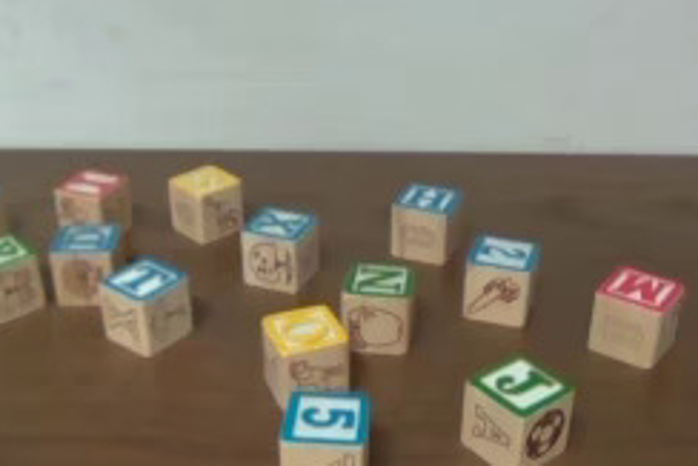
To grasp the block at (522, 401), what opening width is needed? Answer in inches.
1.7 inches
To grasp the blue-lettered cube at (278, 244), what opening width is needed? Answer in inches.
1.5 inches
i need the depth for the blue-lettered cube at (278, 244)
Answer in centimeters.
45.4 centimeters
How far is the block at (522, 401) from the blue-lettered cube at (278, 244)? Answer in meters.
0.160 meters
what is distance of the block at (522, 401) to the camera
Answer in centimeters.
34.1 centimeters
